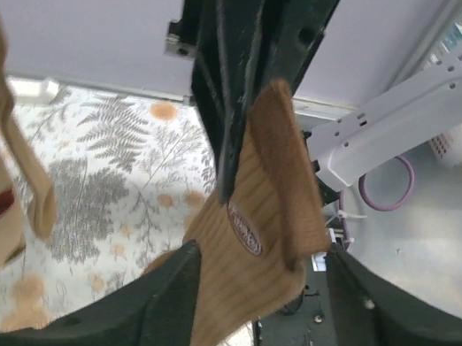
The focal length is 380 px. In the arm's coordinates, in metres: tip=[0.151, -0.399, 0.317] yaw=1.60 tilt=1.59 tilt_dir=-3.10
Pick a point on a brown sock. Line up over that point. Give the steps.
Brown sock: at (258, 234)
Spot straight below the gripper: below the picture
Offset right in the picture ~ 0.000 m
Offset up in the picture ~ 0.015 m
Picture right, in the arm's axes = (cos(yaw), sin(yaw)) = (cos(1.60), sin(1.60)) = (-0.029, 1.000)
Picture up, in the arm's axes = (-sin(yaw), cos(yaw)) = (-1.000, -0.029)
Move = offset right * picture right + offset up * picture up = 0.000 * (-0.029, 1.000) + 0.015 * (-1.000, -0.029) = (-0.015, 0.000) m
Target = tip + move = (0.151, -0.399) + (-0.015, 0.000) = (0.136, -0.399) m
Distance to move = sqrt((-0.015)**2 + 0.000**2) = 0.015 m
Lined up before moving (within 0.02 m)? 0.015 < 0.02, so yes
